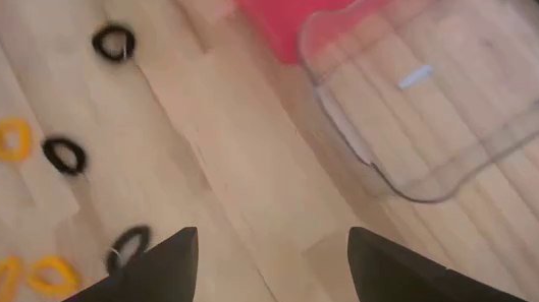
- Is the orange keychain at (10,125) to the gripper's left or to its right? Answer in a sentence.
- To line up with the orange keychain at (10,125), the gripper must shift left.
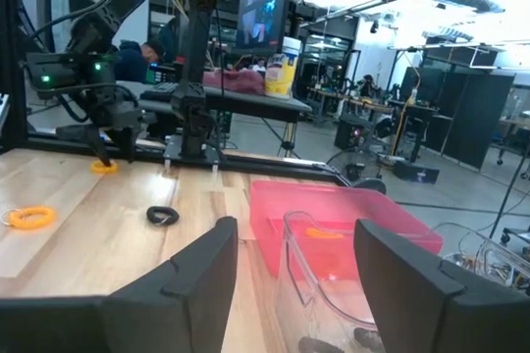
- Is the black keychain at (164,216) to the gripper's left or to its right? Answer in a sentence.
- To line up with the black keychain at (164,216), the gripper must shift left.
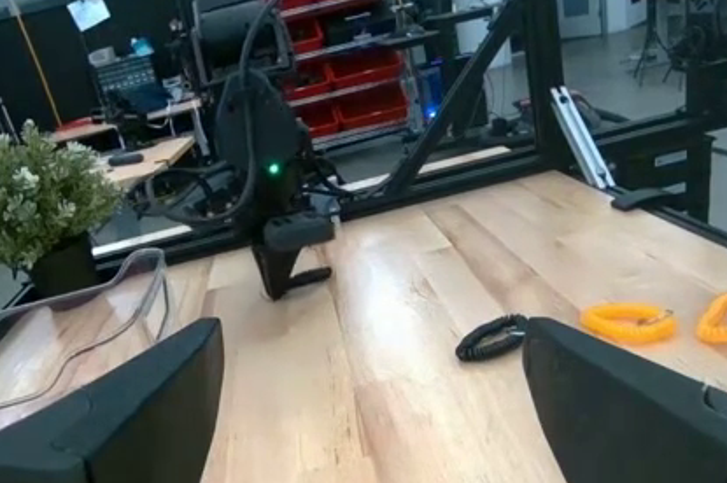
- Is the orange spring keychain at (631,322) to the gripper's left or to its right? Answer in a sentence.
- To line up with the orange spring keychain at (631,322), the gripper must shift right.
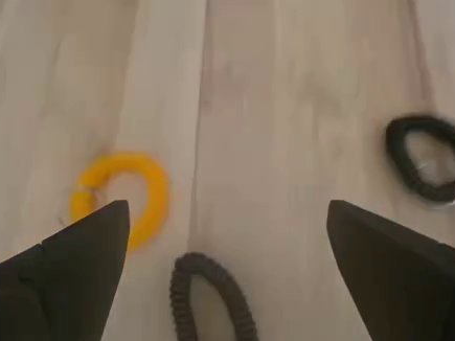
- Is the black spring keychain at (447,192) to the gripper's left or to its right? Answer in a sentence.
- To line up with the black spring keychain at (447,192), the gripper must shift right.
